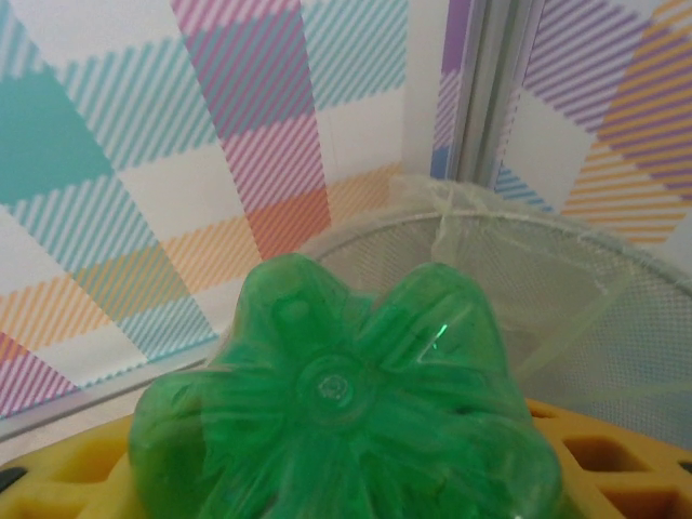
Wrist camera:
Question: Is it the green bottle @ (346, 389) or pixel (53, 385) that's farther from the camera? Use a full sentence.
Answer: Measured from the camera, the farther of the green bottle @ (346, 389) and pixel (53, 385) is pixel (53, 385).

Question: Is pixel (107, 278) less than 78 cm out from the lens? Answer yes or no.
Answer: yes

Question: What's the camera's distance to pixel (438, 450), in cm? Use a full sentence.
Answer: From where the picture was taken, pixel (438, 450) is about 6 cm away.

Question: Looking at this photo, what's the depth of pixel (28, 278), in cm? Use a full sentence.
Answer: Pixel (28, 278) sits 38 cm from the camera.

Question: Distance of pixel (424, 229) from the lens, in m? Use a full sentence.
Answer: The estimated depth of pixel (424, 229) from the camera is 0.25 m.

